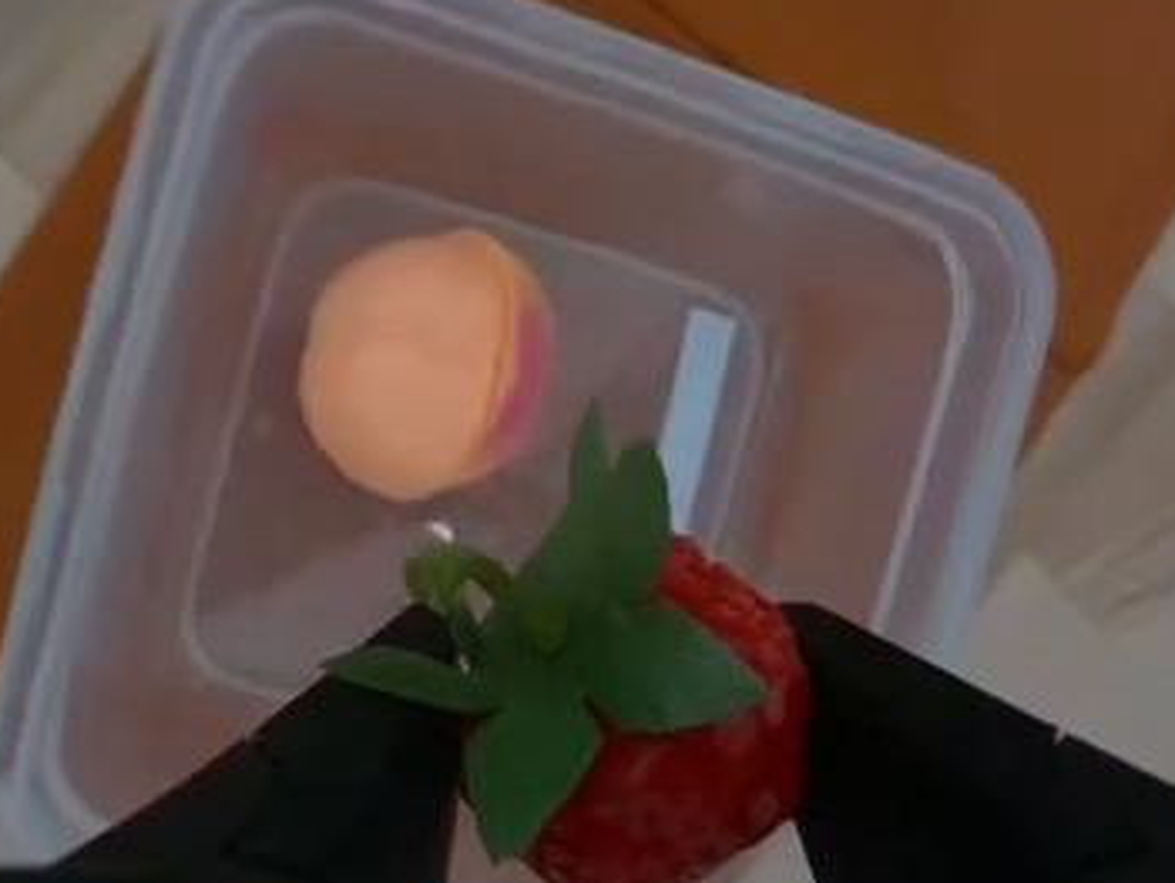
Query: If you walked around to the far side and faced the camera, would the red toy strawberry at (666,740) be on your right or left relative to the pale peach-red round fruit at (424,364)?
1. right
2. left
Result: 2
Query: If the pale peach-red round fruit at (424,364) were stacked directly on top of the red toy strawberry at (666,740), which way would the pale peach-red round fruit at (424,364) have to shift sideways in the image: right or left?
1. right
2. left
Result: 1
Query: If each object's y is its pixel distance from the top edge of the image, which is nearer zero, the red toy strawberry at (666,740) or the pale peach-red round fruit at (424,364)?
1. the red toy strawberry
2. the pale peach-red round fruit
Result: 2
Query: If the camera's view of one object were obstructed by the other after lining them up, which would be doing the obstructing, the pale peach-red round fruit at (424,364) or the red toy strawberry at (666,740)?
1. the red toy strawberry
2. the pale peach-red round fruit
Result: 1
